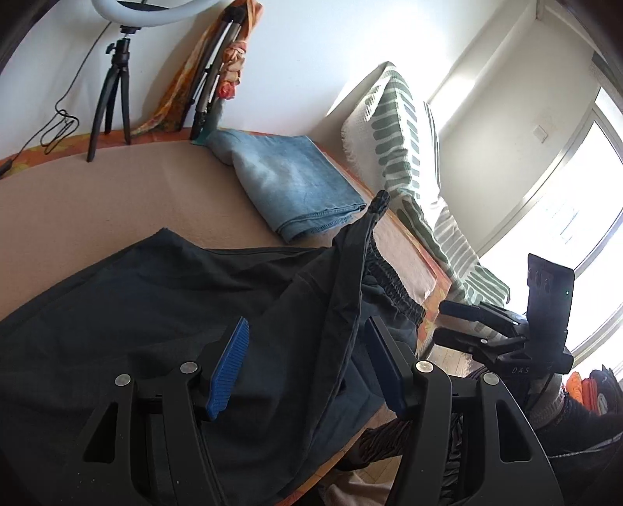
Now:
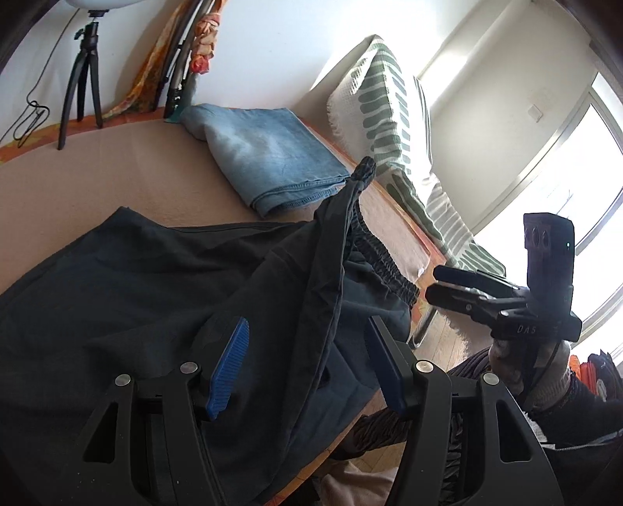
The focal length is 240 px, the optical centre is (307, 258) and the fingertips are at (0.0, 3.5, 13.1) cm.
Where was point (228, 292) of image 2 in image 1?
[259, 311]
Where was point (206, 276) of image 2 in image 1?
[239, 295]
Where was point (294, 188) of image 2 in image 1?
[315, 216]
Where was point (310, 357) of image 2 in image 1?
[332, 367]
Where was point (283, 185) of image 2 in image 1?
[305, 213]
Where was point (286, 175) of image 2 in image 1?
[308, 203]
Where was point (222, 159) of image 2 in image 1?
[250, 186]
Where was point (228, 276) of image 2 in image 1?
[258, 295]
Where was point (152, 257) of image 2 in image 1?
[190, 276]
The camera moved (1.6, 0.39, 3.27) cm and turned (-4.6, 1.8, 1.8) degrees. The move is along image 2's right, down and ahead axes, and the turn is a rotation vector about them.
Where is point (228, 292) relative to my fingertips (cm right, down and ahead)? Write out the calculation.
Same point in image 1: (259, 311)
Lens distortion: too large to triangulate
Depth by eye ≈ 19.5 cm
Right of the camera ≈ -6.7 cm
Down from the camera ≈ 2.9 cm
From the fingertips = (right, down, depth) - fingertips = (-6.7, 2.9, 19.5) - (0.0, 3.5, 13.1) = (-6.7, -0.6, 6.4) cm
If I closed now, would that point be between the fingertips? no
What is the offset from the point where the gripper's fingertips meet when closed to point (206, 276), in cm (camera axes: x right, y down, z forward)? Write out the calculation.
Same point in image 1: (239, 295)
Lens distortion: too large to triangulate
Depth by eye ≈ 19.2 cm
Right of the camera ≈ -8.6 cm
Down from the camera ≈ 1.6 cm
From the fingertips = (right, down, depth) - fingertips = (-8.6, 1.6, 19.2) - (0.0, 3.5, 13.1) = (-8.6, -1.9, 6.1) cm
If I closed now, would that point be between the fingertips? no
